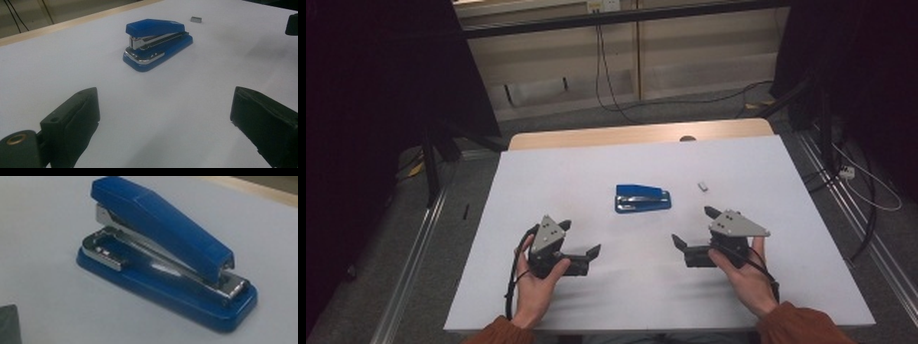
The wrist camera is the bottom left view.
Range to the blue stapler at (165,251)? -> About 233 mm
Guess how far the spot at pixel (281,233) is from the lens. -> About 327 mm
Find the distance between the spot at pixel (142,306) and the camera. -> About 226 mm
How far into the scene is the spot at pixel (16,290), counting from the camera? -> About 235 mm
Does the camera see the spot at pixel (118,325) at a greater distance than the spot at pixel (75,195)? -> No
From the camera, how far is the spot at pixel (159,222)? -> About 224 mm
